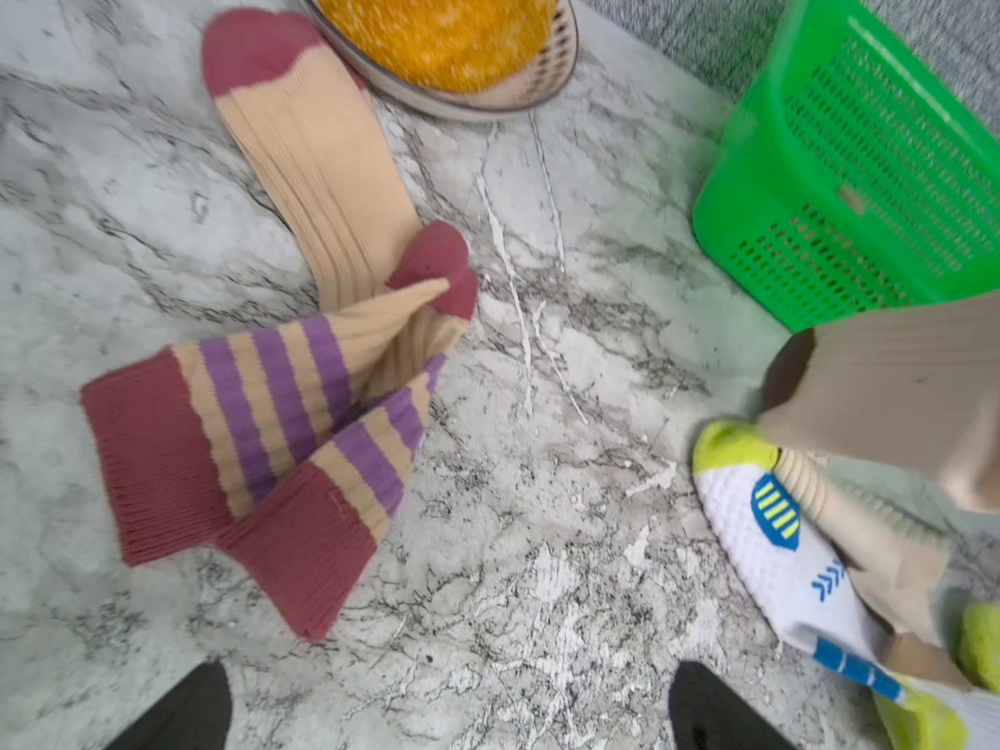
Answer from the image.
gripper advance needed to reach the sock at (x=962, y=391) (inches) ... 5
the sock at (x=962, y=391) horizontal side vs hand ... right
